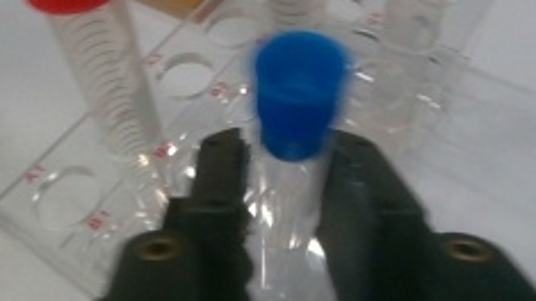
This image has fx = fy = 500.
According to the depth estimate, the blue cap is 65 mm from the camera.
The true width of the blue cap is 10 mm.
